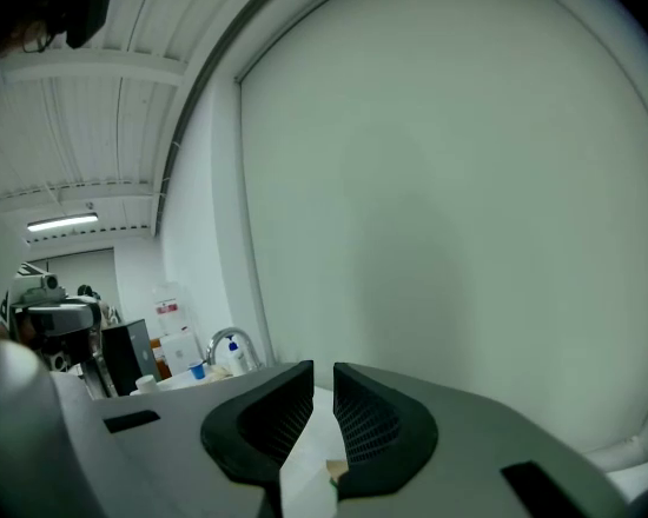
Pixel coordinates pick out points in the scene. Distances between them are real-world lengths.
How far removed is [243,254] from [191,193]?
0.622m

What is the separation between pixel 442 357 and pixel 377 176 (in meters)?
0.460

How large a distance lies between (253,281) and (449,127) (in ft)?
2.748

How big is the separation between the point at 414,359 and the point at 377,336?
11.2 centimetres

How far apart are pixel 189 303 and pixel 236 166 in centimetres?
114.3

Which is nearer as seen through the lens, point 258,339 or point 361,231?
point 361,231

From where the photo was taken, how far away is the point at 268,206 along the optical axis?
2.225 ft

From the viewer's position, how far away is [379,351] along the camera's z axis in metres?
0.432

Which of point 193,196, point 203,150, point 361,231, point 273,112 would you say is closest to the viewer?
point 361,231

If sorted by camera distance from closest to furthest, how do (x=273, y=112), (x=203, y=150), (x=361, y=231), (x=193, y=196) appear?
(x=361, y=231)
(x=273, y=112)
(x=203, y=150)
(x=193, y=196)

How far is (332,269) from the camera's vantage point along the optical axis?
0.509 meters

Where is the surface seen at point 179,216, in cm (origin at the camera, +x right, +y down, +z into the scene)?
(-115.8, -36.6, 119.9)

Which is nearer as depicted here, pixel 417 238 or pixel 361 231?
pixel 417 238

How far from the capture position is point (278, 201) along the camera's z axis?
0.635 metres

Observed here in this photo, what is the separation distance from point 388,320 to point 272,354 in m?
0.600

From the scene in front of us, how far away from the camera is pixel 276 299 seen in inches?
27.22

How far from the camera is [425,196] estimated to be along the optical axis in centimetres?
34.6

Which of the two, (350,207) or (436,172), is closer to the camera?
(436,172)

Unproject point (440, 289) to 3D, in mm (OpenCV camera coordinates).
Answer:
(250, 61, 340)

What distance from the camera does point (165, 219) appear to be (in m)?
1.991

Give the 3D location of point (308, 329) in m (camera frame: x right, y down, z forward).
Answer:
(-0.056, 0.246, 0.594)

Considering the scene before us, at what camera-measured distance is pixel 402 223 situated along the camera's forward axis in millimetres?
383

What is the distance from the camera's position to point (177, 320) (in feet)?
3.779
